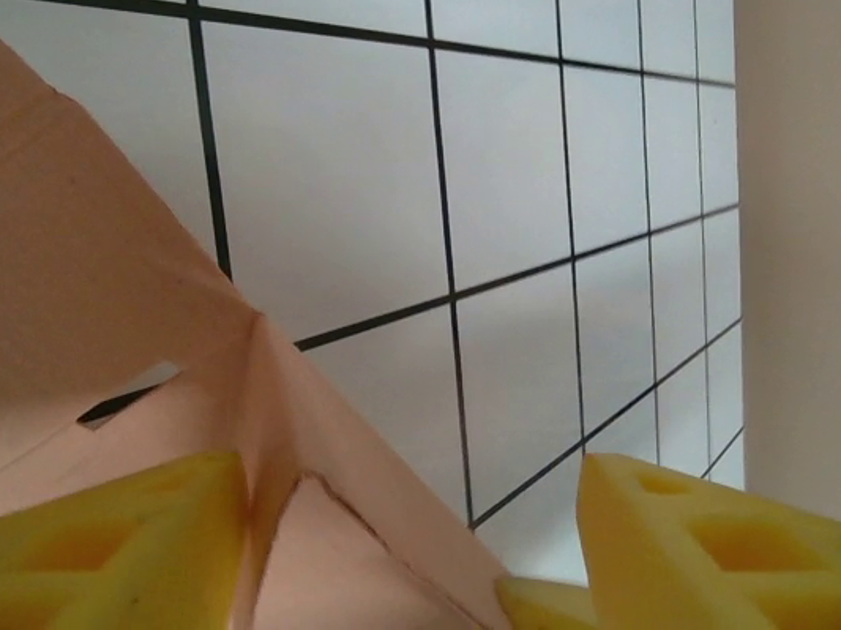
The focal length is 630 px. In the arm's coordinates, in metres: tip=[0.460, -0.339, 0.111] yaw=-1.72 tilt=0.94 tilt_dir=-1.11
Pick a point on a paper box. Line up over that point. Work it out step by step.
Paper box: pixel (56, 283)
Spot straight below the gripper: (188, 413)
Error right in the picture: about -0.029 m
Error up in the picture: about 0.029 m
Picture right, in the arm's axes = (cos(yaw), sin(yaw)) = (cos(-1.72), sin(-1.72)) = (-0.149, -0.989)
Picture up, in the arm's axes = (-sin(yaw), cos(yaw)) = (0.989, -0.149)
Move = error right * picture right + error up * picture up = -0.029 * (-0.149, -0.989) + 0.029 * (0.989, -0.149) = (0.033, 0.024) m
New position = tip + move = (0.460, -0.339) + (0.033, 0.024) = (0.493, -0.315) m
Length of the move = sqrt(0.033^2 + 0.024^2) = 0.041 m
Lined up before moving (within 0.02 m)? 0.041 >= 0.02, so no
